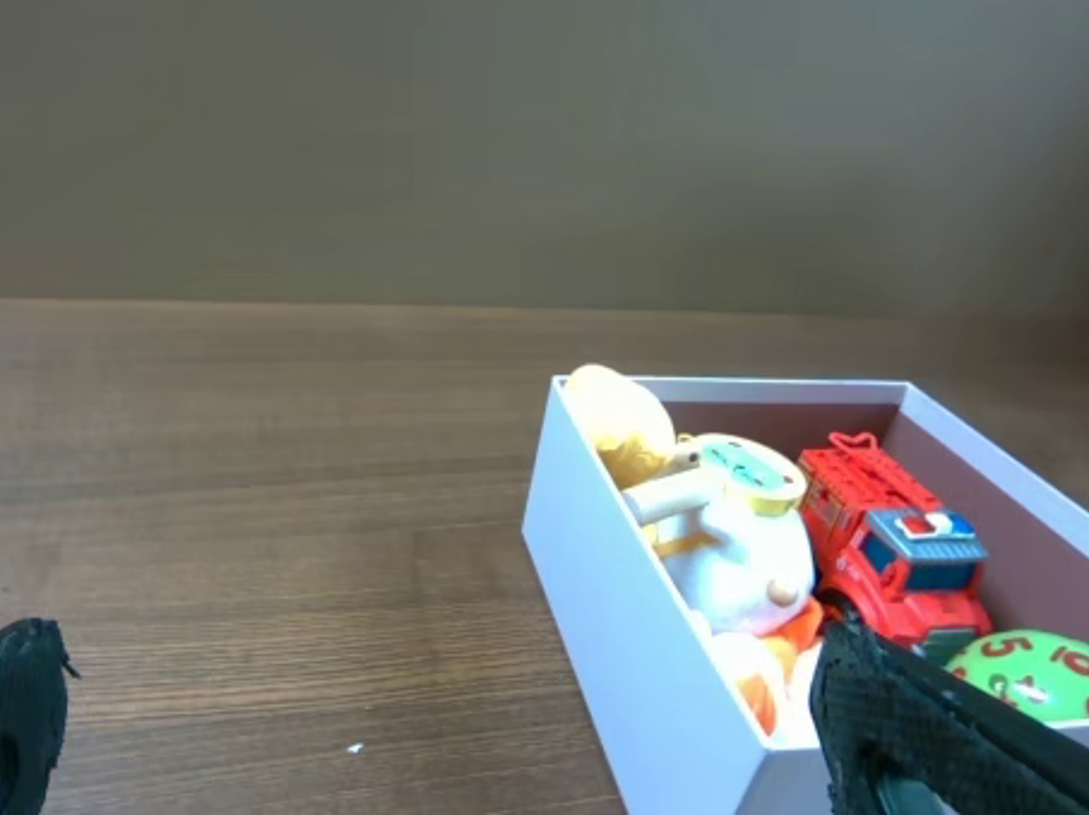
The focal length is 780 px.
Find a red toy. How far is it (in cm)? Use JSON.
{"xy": [900, 551], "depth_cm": 30.9}
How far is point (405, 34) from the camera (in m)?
0.530
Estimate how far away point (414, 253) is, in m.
0.612
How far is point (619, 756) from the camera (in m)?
0.274
